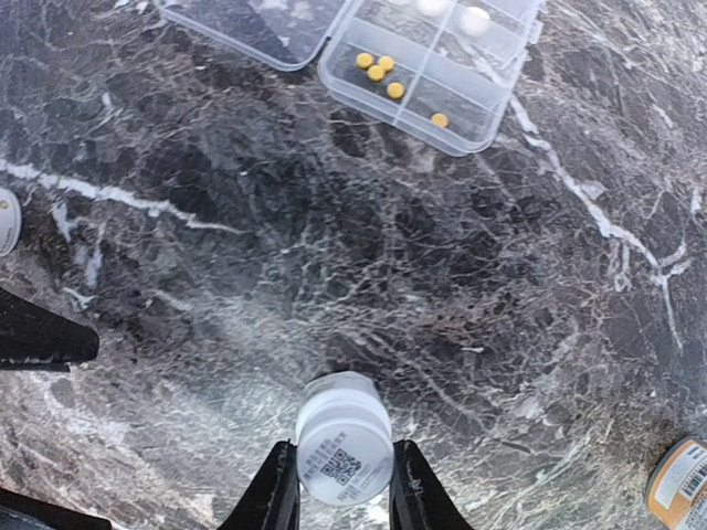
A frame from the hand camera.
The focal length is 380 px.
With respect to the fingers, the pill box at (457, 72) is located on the right.
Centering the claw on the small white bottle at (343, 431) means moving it 0 millimetres to the left and 14 millimetres up.
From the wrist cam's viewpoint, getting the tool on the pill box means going up.
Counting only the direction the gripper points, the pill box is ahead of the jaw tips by 77 millimetres.
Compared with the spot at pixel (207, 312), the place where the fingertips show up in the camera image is lower.
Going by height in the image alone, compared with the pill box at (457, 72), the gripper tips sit lower.
